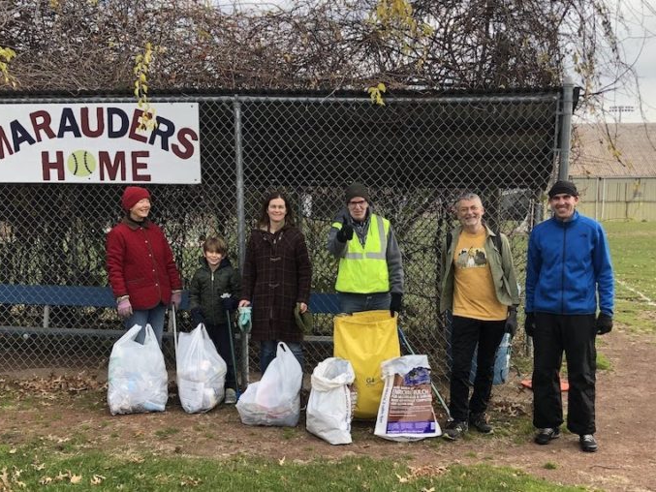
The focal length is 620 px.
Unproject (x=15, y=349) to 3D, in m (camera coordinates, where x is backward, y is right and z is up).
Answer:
(-6.33, -3.17, -1.05)

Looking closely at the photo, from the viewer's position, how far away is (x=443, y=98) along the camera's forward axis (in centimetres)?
449

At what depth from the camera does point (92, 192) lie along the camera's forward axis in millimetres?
5950

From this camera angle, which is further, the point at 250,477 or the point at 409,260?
the point at 409,260

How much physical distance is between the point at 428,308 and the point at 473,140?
6.06ft

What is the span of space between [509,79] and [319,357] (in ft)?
9.91

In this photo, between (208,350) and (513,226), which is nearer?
(208,350)

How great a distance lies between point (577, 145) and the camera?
212 inches

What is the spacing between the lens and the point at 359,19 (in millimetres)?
5089

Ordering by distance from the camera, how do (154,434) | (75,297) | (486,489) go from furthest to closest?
(75,297) > (154,434) > (486,489)

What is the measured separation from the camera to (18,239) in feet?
20.9

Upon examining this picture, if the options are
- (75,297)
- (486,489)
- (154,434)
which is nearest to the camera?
(486,489)

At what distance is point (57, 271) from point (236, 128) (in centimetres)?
293

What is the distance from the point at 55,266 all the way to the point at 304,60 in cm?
334

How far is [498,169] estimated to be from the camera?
16.7ft

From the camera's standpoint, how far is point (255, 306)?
4576 millimetres

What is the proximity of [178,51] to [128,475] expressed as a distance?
11.6ft

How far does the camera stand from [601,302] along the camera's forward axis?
12.8 ft

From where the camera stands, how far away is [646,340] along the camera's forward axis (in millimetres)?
7068

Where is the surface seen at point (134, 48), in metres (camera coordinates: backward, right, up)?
(-5.55, -1.73, 1.76)

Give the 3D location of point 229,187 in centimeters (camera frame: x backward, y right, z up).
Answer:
(-561, -89, 53)

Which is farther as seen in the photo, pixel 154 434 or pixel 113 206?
pixel 113 206

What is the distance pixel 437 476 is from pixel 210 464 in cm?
134
